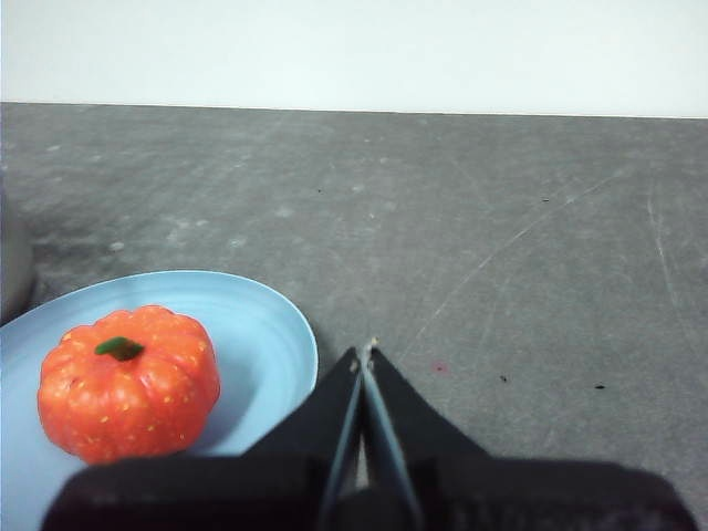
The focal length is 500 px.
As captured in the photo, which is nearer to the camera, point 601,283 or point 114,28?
point 601,283

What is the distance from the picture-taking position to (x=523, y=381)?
28.9 cm

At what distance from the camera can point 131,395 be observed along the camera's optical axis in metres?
0.215

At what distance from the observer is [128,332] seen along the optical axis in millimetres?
242

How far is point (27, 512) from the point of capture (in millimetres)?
223

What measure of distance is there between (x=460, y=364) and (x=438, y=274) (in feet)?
0.312

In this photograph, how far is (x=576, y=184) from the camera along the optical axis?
1.672ft

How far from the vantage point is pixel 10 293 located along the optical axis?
30.8 cm

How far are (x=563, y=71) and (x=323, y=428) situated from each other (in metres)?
0.720

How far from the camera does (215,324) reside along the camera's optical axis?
330mm

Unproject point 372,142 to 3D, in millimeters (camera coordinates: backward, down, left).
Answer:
(-630, -154, -12)

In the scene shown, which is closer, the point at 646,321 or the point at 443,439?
the point at 443,439

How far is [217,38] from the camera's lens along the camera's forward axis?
0.729 meters

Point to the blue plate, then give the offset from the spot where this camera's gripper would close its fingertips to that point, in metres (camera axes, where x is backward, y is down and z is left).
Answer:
[264,331], offset (-0.184, 0.017, 0.062)

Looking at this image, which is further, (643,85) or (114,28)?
(114,28)

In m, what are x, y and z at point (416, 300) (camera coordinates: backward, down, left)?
(-0.354, 0.026, -0.038)

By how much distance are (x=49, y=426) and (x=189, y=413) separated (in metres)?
0.060

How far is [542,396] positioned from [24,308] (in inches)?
13.24
